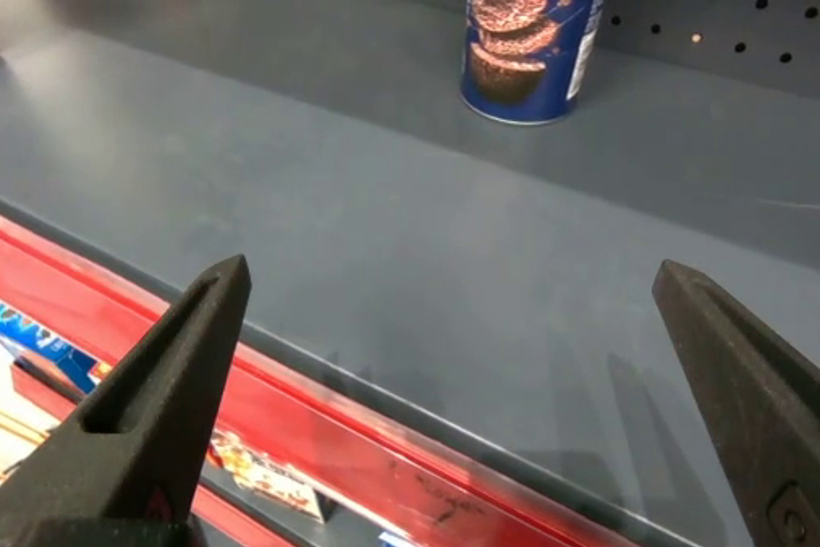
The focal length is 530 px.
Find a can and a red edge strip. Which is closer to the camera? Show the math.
Can: at (529, 34), depth: about 25.5 cm
Red edge strip: at (476, 517), depth: about 17.5 cm
Depths: 17.5 < 25.5
Answer: red edge strip
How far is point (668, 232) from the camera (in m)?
0.249
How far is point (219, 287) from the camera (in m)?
0.108
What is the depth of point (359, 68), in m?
0.308
